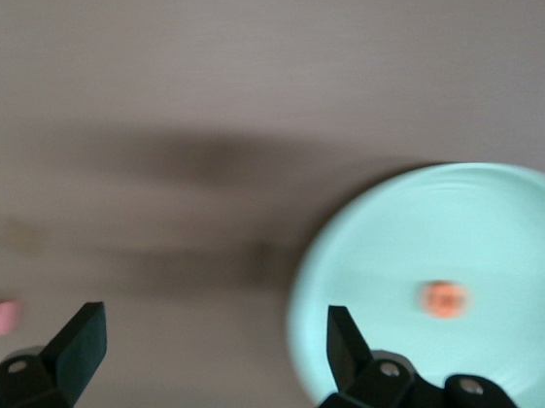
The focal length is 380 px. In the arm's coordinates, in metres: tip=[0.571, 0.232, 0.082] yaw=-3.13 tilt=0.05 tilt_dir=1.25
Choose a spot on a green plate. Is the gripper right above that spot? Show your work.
Green plate: at (465, 223)
Where the gripper would land: (228, 245)
Gap right in the picture ≈ 0.154 m
Gap up in the picture ≈ 0.014 m
Picture right, in the arm's axes = (cos(yaw), sin(yaw)) = (cos(-3.13), sin(-3.13)) = (-1.000, -0.012)
Picture up, in the arm's axes = (-sin(yaw), cos(yaw)) = (0.012, -1.000)
Move = gap right × picture right + gap up × picture up = 0.154 × (-1.000, -0.012) + 0.014 × (0.012, -1.000) = (-0.154, -0.016) m
New position = tip + move = (0.571, 0.232) + (-0.154, -0.016) = (0.417, 0.216) m
Length of the move = √((-0.154)² + (-0.016)²) = 0.155 m
Lined up (within 0.02 m)? 0.155 ≥ 0.02, so no
